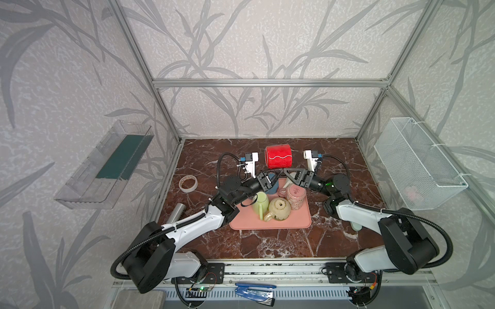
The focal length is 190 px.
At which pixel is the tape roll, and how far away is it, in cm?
(192, 189), 98.4 cm
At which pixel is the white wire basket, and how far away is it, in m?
(421, 173), 0.651 m
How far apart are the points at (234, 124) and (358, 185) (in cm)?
79.9
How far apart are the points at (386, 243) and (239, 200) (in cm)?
42.6
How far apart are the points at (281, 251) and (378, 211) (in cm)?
45.3
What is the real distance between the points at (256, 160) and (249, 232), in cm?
38.2
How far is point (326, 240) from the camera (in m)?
0.84
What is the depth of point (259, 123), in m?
1.20
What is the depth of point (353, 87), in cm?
102.0
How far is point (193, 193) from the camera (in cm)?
99.3
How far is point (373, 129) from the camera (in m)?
1.15
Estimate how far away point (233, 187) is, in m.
0.58
